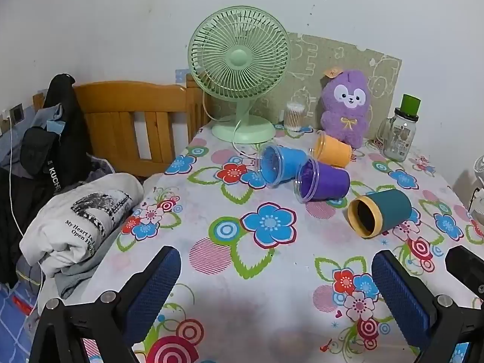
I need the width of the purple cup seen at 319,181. about 65 millimeters
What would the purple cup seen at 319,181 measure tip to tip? about 100 millimeters
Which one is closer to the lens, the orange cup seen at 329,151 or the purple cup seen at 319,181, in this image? the purple cup
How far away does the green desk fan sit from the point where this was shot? about 403 millimeters
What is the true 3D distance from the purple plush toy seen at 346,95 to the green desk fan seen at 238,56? about 314 millimeters
